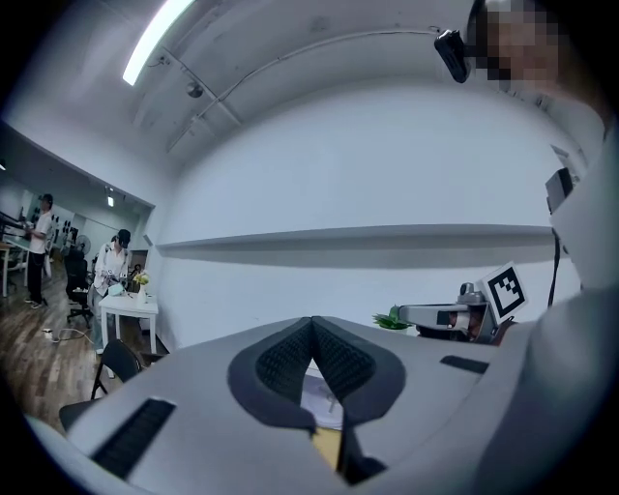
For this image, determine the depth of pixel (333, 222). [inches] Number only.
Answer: 23.6
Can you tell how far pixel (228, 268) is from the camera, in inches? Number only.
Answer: 39.2
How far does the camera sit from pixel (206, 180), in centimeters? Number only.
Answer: 125.7
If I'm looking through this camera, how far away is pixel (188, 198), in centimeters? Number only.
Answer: 136.0
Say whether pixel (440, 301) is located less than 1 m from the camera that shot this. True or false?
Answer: true
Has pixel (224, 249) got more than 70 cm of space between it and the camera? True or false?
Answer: true
